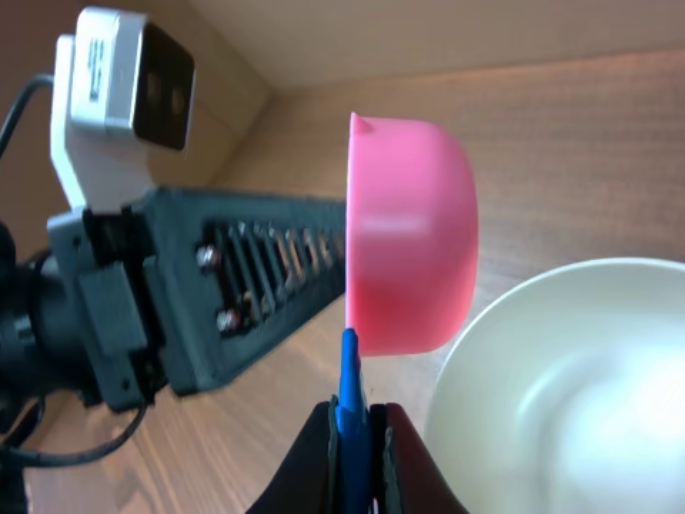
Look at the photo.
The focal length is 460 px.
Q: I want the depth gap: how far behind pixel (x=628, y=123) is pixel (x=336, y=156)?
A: Roughly 10.6 inches.
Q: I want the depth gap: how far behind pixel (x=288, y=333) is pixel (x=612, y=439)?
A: Roughly 3.3 inches.
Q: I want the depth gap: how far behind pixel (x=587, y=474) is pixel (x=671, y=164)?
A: Roughly 3.6 inches.
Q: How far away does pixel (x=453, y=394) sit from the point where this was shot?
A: Roughly 9.8 inches.
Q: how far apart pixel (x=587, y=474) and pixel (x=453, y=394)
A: Roughly 3.1 inches.
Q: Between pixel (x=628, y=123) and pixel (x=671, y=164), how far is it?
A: Roughly 2.3 inches.
